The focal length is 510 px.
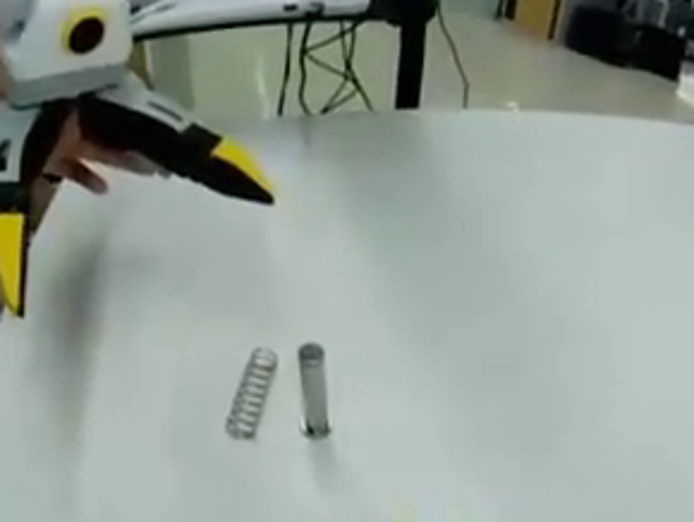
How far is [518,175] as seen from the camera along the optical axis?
494 mm

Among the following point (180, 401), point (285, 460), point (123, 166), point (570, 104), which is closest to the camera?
point (285, 460)

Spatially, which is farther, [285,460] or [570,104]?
[570,104]

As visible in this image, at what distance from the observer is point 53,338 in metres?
0.299

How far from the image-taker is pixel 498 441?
24.6cm

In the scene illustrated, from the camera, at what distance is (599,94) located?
328.7 cm

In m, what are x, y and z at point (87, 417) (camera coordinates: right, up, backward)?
(-0.150, -0.085, -0.251)

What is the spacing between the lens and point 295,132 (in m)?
0.557

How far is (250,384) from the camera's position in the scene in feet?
0.882

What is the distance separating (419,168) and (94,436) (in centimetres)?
37.8

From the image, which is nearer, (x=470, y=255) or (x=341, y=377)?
(x=341, y=377)

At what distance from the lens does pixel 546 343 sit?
0.305 m

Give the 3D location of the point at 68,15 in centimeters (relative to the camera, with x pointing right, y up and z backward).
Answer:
(-14.5, 13.0, -21.1)

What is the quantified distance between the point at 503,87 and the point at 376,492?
3336 millimetres

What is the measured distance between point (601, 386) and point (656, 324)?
0.299 ft

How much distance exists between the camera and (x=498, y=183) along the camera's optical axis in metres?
0.479

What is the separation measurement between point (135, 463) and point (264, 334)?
0.372 feet

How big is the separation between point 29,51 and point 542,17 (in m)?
5.176

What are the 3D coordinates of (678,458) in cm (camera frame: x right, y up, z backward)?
(19.1, -11.0, -23.0)

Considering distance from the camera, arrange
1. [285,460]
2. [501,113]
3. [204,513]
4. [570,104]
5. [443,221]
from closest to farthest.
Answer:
1. [204,513]
2. [285,460]
3. [443,221]
4. [501,113]
5. [570,104]

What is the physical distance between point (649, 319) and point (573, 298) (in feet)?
0.209

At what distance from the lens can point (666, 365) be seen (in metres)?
0.289

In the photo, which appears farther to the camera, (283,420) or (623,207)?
(623,207)
